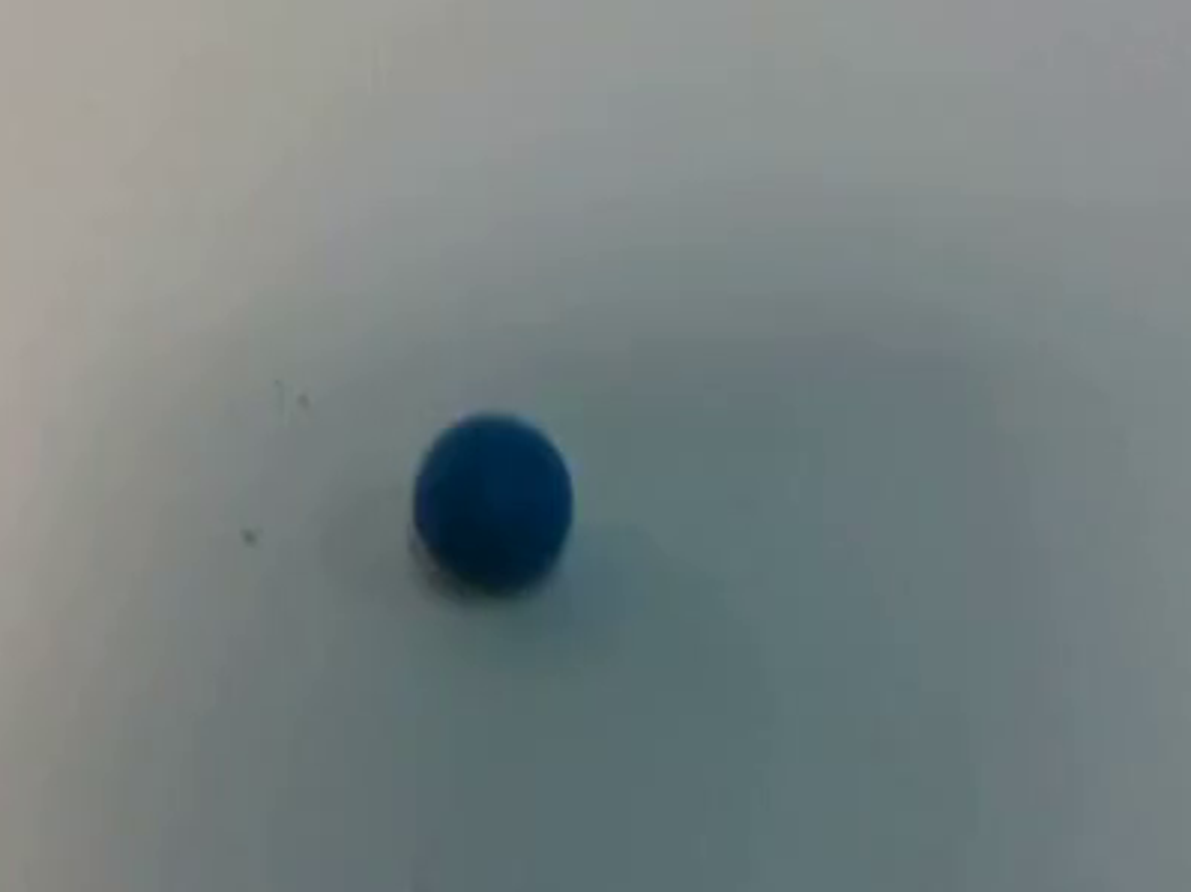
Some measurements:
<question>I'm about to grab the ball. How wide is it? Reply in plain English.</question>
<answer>It's about 40 millimetres across.</answer>
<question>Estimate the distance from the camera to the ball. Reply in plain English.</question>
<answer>Approximately 441 millimetres.</answer>
